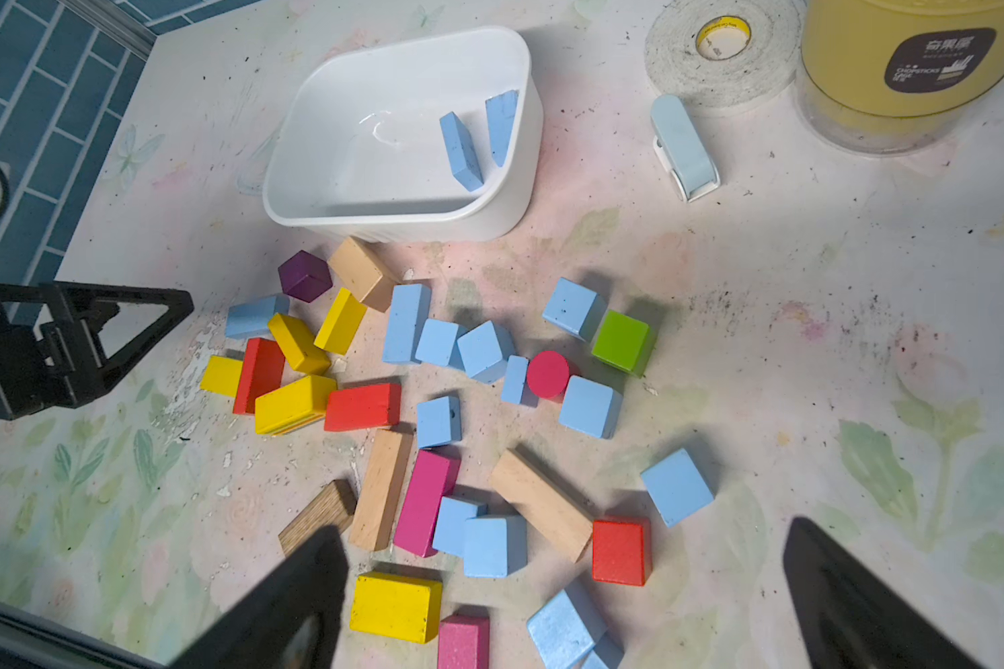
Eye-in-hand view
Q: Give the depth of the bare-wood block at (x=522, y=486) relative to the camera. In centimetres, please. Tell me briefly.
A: Close to 29.8 centimeters.
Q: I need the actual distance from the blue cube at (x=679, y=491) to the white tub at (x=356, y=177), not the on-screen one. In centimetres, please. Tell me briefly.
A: About 40.3 centimeters.
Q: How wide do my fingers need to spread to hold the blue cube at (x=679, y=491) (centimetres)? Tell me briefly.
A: I'd estimate 3.0 centimeters.
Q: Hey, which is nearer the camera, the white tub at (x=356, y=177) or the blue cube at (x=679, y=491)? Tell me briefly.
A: The blue cube is closer.
